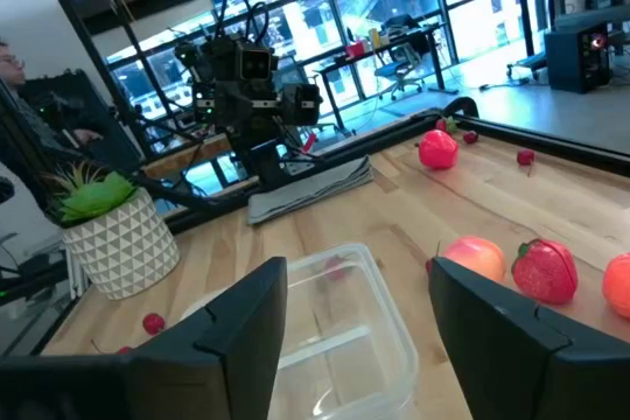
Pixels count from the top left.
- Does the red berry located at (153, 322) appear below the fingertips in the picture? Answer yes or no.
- Yes.
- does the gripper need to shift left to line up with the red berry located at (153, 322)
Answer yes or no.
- Yes.
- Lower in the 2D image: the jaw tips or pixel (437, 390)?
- Pixel (437, 390).
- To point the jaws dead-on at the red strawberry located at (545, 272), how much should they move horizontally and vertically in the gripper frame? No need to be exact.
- 6 in to the right, then 3 in down.
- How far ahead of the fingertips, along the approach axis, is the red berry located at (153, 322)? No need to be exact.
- ~11 in.
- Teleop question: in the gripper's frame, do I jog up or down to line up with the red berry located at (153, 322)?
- Down.
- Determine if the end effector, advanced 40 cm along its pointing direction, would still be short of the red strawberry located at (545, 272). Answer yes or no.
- No.
